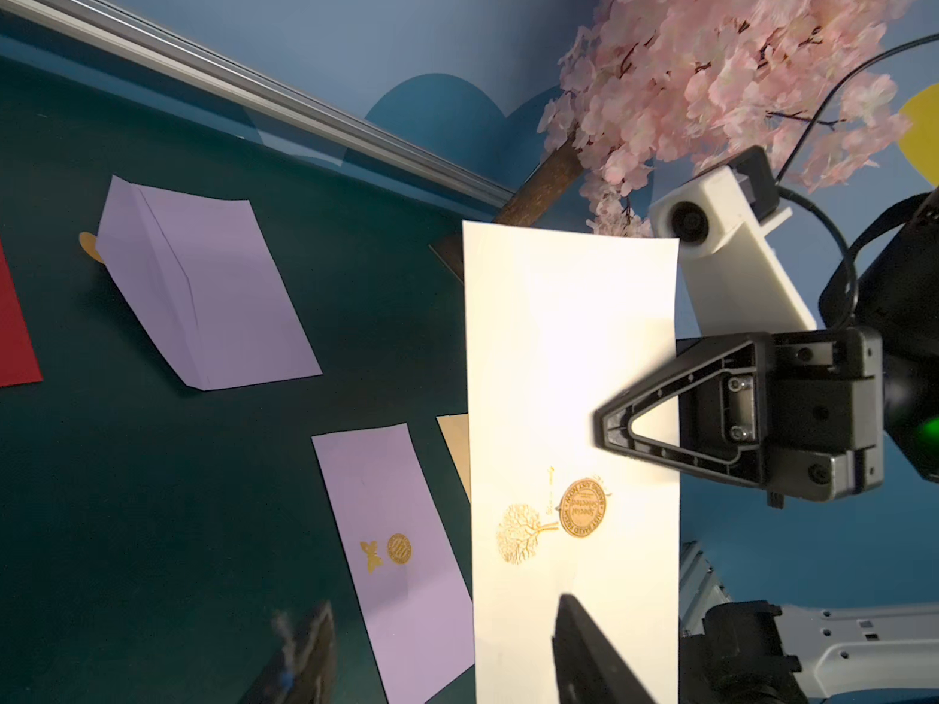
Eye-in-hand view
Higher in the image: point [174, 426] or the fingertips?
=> Point [174, 426].
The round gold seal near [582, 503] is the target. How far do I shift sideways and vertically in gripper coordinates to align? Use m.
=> Right: 0.057 m, then down: 0.030 m.
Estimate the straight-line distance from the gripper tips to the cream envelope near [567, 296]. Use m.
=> 0.116 m.
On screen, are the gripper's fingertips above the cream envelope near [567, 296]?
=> No.
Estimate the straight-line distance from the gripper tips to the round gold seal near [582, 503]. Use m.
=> 0.090 m.
